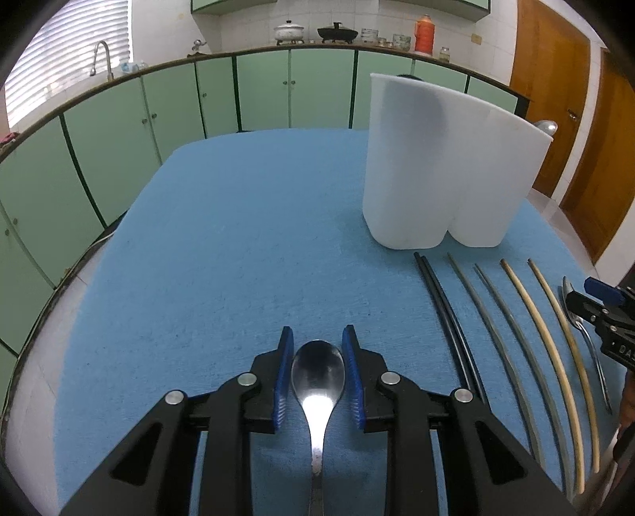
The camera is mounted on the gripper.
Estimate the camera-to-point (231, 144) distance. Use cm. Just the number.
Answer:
32.0
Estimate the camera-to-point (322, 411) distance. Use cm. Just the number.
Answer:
9.3
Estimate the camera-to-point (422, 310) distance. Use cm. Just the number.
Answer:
14.3
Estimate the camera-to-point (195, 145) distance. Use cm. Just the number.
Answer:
32.9
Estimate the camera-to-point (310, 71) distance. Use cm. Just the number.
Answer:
125.7
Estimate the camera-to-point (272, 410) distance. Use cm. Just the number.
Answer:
6.4
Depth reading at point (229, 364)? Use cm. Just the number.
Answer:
11.8
